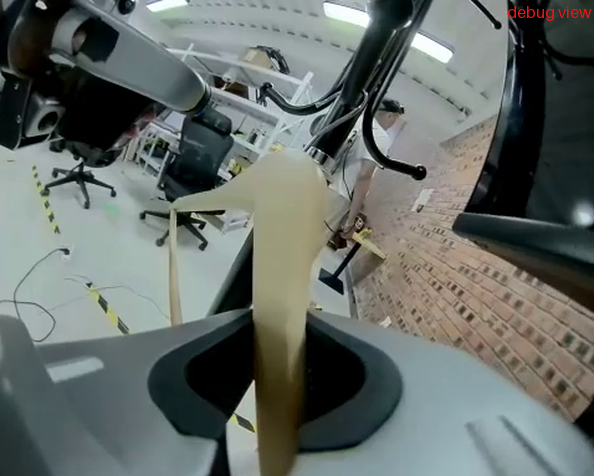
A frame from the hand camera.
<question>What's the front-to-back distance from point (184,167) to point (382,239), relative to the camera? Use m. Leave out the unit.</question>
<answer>0.94</answer>
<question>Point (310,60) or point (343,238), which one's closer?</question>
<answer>point (343,238)</answer>
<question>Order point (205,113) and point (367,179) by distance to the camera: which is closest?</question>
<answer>point (367,179)</answer>
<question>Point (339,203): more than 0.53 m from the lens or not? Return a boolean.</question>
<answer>True</answer>
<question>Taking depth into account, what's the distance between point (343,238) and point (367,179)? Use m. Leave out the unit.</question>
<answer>0.41</answer>
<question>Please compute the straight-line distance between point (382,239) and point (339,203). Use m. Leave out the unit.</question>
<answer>1.37</answer>
